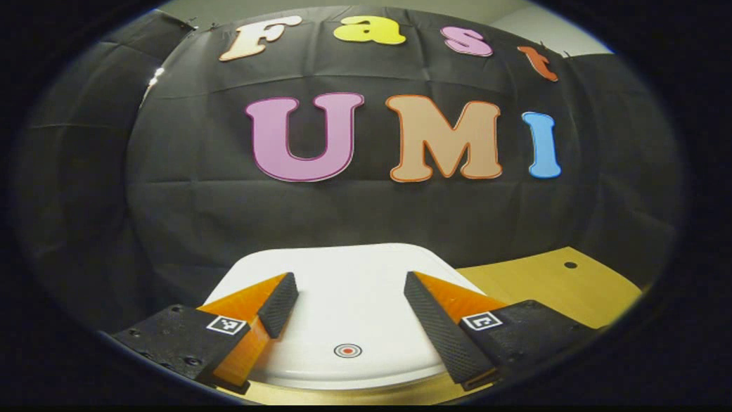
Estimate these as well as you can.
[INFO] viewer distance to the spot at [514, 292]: 476mm
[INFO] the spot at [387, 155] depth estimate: 548mm
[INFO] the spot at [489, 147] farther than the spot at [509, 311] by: 475mm
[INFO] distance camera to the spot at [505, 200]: 597mm
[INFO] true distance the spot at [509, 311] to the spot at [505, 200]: 642mm
